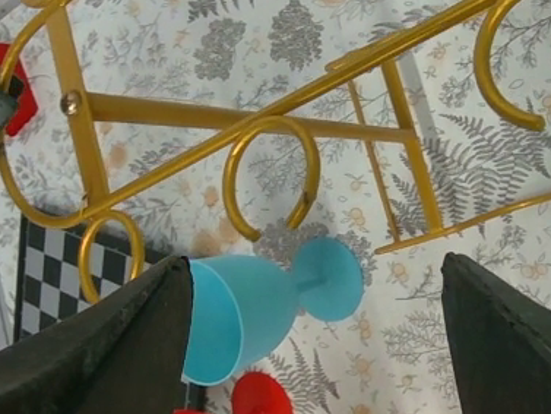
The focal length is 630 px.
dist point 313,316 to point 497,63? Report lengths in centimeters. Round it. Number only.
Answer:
27
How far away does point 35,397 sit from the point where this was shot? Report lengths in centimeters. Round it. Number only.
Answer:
7
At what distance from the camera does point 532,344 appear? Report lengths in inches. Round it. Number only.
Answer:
3
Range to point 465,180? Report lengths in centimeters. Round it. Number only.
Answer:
48
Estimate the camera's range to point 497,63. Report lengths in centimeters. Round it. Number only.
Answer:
46
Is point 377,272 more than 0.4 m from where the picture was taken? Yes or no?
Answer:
yes
